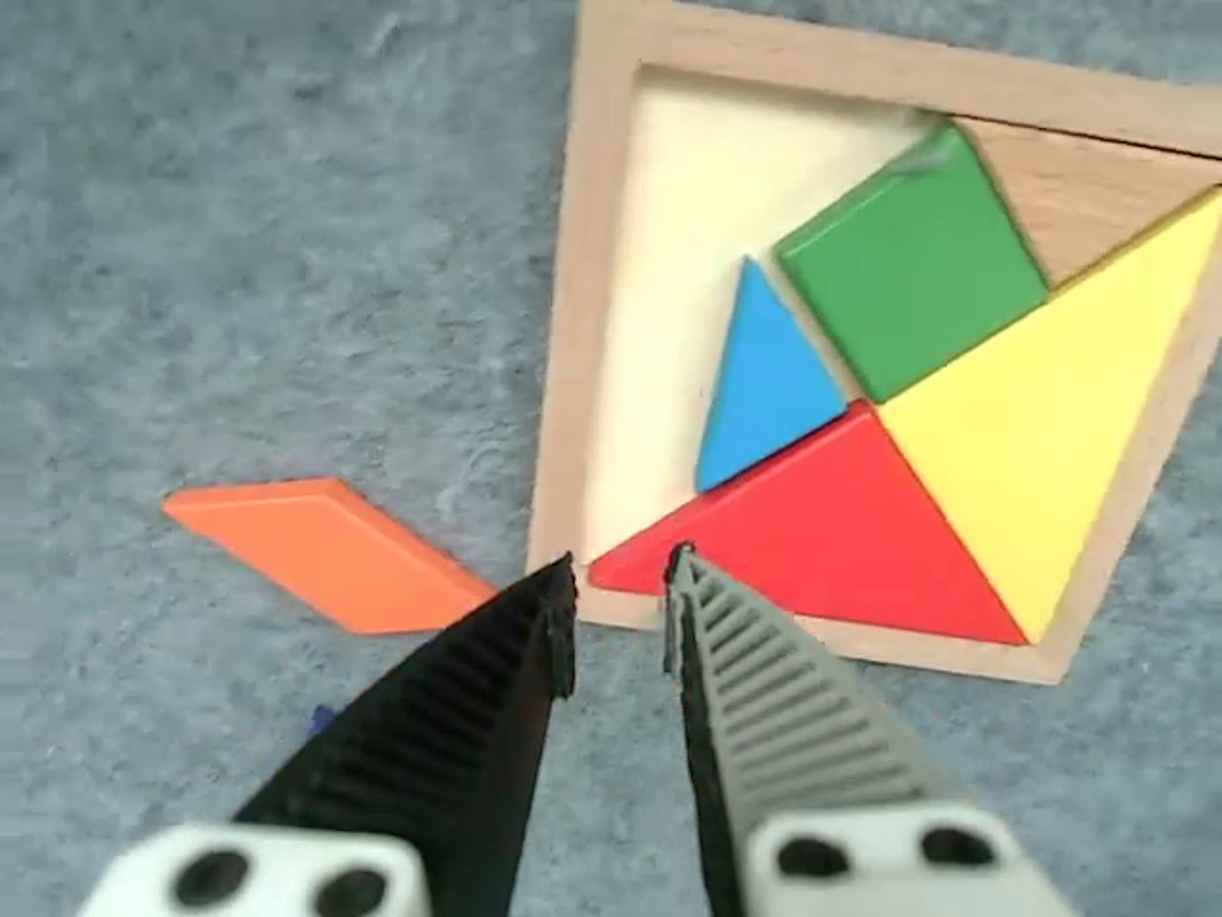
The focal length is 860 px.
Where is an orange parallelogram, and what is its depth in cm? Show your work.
Position in the image: (327, 551)
Edges: (296, 597), (361, 495)
Size in pixels = sqrt((361 - 296)^2 + (597 - 495)^2) = 121 px
Real size: about 2.7 cm
Depth = focal length * real size / size in pixels = 860 * 2.7 / 121 = 19.2 cm
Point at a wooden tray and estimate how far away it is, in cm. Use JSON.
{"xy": [608, 230], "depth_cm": 15.7}
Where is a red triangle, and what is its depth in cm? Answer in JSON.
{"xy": [841, 545], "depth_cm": 17.7}
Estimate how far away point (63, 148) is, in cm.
15.7
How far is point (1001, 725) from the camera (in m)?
0.209
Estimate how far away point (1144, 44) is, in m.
0.145
